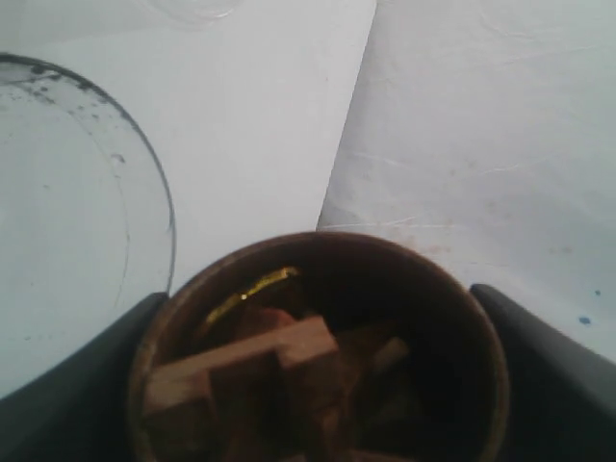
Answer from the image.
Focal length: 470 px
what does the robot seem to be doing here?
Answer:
it looks like it's holding or about to grip a round brown container, though it's hard to be sure.
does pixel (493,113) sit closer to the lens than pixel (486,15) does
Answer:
yes
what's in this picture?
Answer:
a round, dark brown container with some chunky brownish pieces inside is close to the camera, between dark shapes on either side, with a pale surface and part of a clear circular object behind it.
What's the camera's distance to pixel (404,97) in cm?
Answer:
The camera is 88.3 cm from pixel (404,97).
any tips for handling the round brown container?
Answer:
keep it upright so nothing spills
